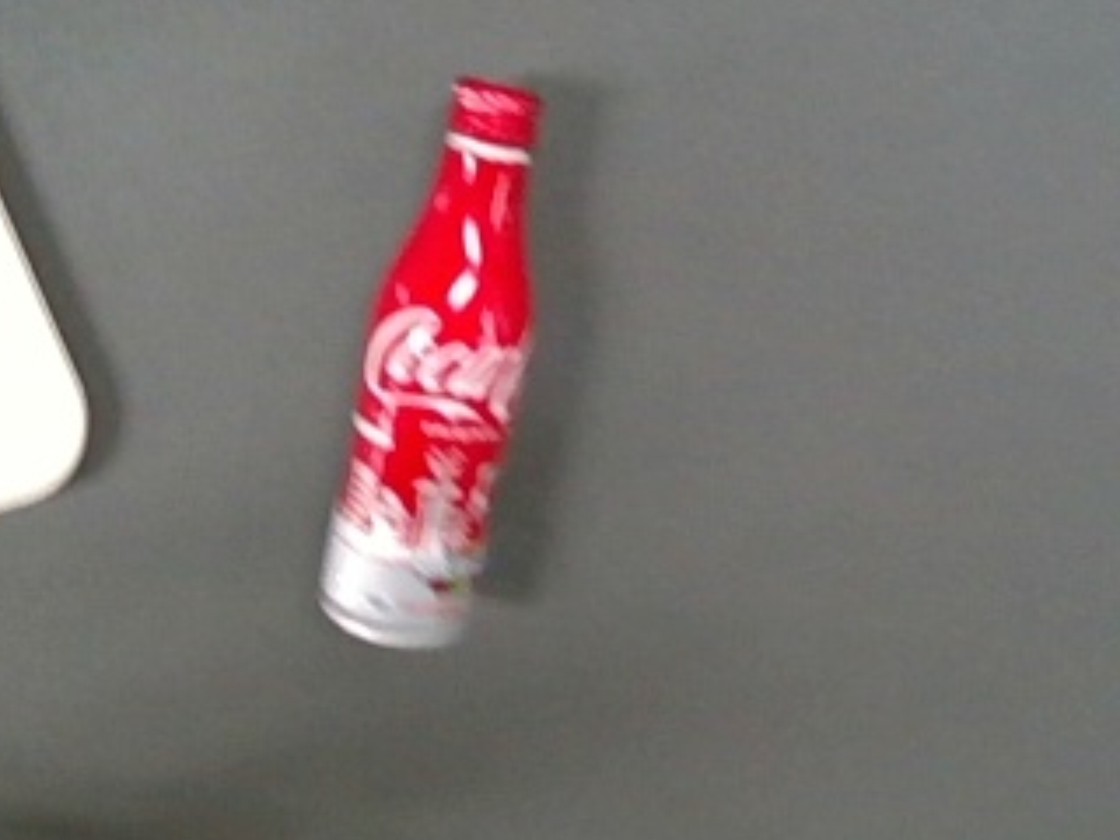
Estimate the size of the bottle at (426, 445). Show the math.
Real span ≈ 18.6 cm
Edge pixels: (387, 645), (499, 86)
Span in pixels = sqrt((499 - 387)^2 + (645 - 86)^2) = 570 px
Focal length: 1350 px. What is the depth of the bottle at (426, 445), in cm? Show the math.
Distance = focal length * real span / span in pixels = 1350 * 18.6 / 570 = 44.1 cm
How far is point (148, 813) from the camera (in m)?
0.533
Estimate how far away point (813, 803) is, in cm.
52.0
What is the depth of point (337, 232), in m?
0.460
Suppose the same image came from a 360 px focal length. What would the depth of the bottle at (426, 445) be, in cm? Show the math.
Distance = focal length * real span / span in pixels = 360 * 18.6 / 570 = 11.7 cm
